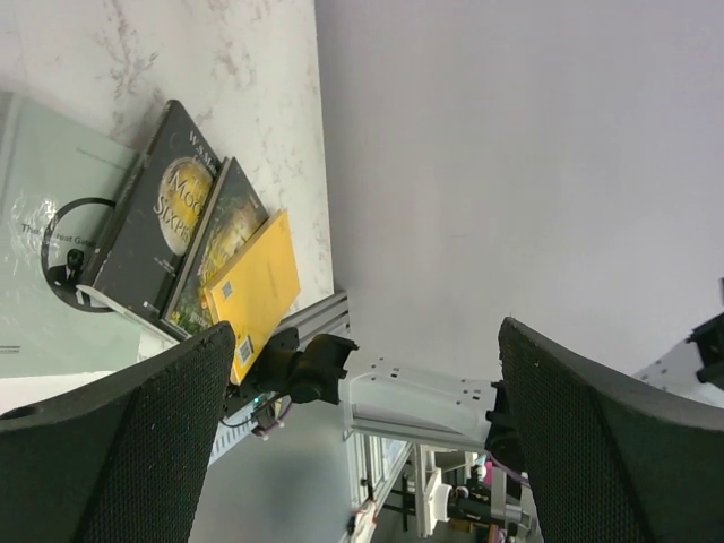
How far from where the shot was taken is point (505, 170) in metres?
0.76

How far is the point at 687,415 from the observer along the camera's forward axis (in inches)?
2.72

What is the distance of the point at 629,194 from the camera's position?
693 mm

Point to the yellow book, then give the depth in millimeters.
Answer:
(255, 283), 585 millimeters

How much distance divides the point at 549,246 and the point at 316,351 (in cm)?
43.7

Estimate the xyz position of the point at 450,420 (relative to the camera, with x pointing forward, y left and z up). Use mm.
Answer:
(527, -98, -175)

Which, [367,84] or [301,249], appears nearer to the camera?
[301,249]

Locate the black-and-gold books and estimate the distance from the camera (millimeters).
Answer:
[158,220], 435 millimeters

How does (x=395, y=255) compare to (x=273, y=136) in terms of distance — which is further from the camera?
(x=395, y=255)

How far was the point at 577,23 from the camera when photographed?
674 millimetres

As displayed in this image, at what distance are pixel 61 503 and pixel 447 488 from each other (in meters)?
1.60

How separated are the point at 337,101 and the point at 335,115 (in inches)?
1.07

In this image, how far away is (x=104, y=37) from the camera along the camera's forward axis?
42.3cm

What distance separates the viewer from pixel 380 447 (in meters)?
1.12

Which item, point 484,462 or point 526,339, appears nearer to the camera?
point 526,339

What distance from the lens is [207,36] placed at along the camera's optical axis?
1.799ft

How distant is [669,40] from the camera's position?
63.5 cm

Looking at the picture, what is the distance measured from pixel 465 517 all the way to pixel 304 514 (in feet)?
2.87

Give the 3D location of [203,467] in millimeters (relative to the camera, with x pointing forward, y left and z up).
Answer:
(121, 46, -54)
